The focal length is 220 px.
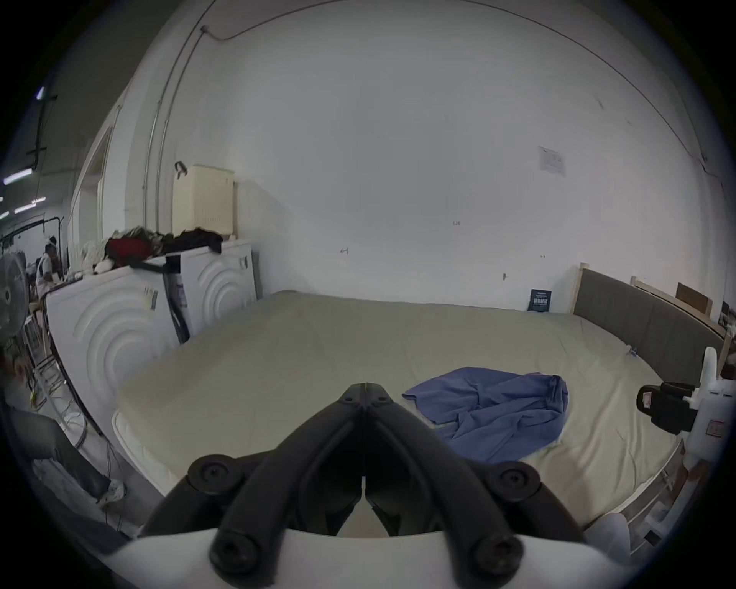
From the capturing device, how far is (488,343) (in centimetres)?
74.9

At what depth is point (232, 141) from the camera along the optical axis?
1157 millimetres

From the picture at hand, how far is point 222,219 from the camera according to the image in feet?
3.77

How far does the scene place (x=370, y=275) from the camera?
129.5cm

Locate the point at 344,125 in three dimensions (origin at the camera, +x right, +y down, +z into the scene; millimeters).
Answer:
(-147, -1023, 1049)

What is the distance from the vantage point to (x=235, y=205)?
4.299ft

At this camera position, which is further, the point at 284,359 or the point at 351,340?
the point at 351,340

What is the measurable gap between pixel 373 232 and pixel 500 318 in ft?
2.76

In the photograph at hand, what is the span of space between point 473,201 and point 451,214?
6.28 inches

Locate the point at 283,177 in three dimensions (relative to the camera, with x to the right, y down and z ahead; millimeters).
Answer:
(-547, -759, 1202)

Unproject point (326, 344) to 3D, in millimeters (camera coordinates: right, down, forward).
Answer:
(-148, 172, 740)

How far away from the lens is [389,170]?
3.615ft

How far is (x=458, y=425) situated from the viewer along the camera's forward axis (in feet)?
1.33

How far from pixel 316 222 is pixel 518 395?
4.237ft

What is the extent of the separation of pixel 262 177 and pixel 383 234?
3.013ft

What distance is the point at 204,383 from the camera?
475 mm

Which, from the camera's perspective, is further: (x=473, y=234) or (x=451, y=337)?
(x=473, y=234)

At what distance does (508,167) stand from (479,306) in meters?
0.88

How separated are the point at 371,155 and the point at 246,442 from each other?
137.2cm

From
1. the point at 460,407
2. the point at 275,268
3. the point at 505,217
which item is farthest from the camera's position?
the point at 275,268

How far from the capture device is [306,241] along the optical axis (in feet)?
4.27

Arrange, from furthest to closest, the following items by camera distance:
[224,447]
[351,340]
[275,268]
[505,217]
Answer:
[275,268] → [505,217] → [351,340] → [224,447]

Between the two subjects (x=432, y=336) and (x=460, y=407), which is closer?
(x=460, y=407)
